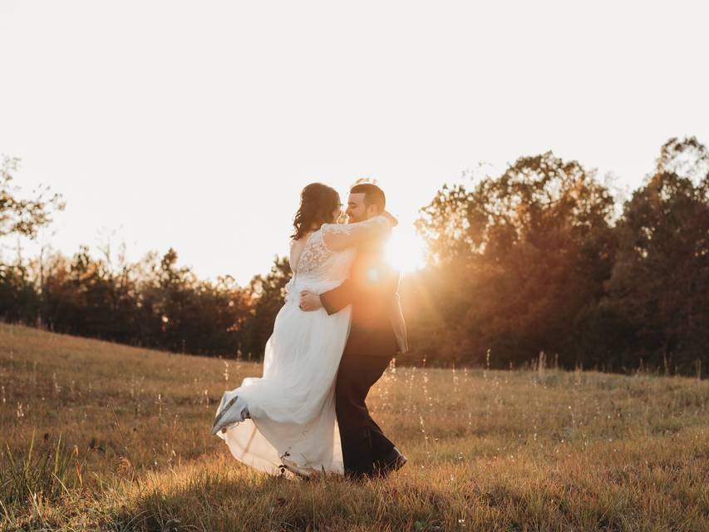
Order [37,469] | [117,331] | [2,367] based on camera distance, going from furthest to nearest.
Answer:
[117,331], [2,367], [37,469]

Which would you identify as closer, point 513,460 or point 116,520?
point 116,520

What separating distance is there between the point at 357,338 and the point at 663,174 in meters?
30.5

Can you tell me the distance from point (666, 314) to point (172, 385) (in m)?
23.7

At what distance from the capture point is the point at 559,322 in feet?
113

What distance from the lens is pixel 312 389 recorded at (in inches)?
203

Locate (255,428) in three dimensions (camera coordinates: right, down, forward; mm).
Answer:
(-829, 1361, 5345)

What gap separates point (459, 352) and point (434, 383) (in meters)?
21.4

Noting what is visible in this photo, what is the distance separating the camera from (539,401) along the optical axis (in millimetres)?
12511

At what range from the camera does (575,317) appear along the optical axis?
110 ft

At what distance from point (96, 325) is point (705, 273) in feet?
130

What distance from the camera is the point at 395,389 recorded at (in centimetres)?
1433

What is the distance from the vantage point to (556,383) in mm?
15741

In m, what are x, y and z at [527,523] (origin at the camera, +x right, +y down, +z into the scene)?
(1.13, 1.69, 4.21)

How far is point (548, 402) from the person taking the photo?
12373 mm

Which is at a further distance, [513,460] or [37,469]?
[513,460]

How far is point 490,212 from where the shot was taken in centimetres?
3940

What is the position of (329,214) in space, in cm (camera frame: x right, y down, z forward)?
(-22, -45, 556)

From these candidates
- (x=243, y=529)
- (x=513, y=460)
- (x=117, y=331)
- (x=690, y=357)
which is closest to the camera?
(x=243, y=529)

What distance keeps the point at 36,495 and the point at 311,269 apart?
266cm

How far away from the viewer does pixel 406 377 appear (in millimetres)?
17208

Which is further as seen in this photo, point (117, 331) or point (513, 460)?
point (117, 331)

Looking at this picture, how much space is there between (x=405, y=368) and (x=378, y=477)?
14.8 m
